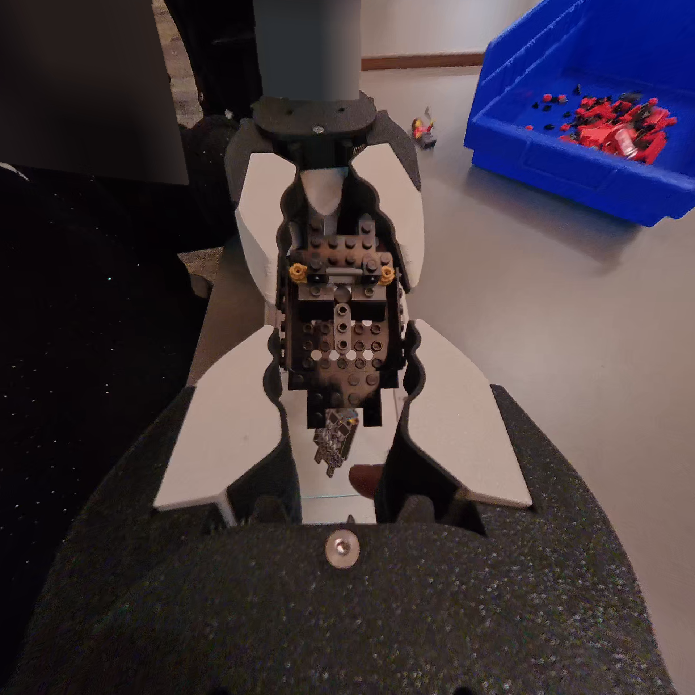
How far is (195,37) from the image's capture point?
2.070ft

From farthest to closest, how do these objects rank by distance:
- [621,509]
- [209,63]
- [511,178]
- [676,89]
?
[209,63] → [676,89] → [511,178] → [621,509]

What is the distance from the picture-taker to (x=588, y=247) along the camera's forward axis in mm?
284

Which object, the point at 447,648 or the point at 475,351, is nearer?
the point at 447,648

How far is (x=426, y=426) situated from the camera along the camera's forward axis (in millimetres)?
77

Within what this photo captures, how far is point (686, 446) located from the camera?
0.677ft

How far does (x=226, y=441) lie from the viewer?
0.239 feet

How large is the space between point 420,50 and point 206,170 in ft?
1.329

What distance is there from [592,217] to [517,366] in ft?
0.645

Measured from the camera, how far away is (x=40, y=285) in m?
0.186

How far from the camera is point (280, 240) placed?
0.467ft

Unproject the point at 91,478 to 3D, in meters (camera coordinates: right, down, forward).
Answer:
(-0.182, 0.093, 0.207)

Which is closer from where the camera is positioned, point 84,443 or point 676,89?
point 84,443

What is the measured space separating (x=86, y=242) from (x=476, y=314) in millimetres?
322

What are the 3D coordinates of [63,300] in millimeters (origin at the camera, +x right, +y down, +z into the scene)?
(-193, -32, 199)

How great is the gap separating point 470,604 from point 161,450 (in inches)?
2.76

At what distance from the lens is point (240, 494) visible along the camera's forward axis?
0.065 m
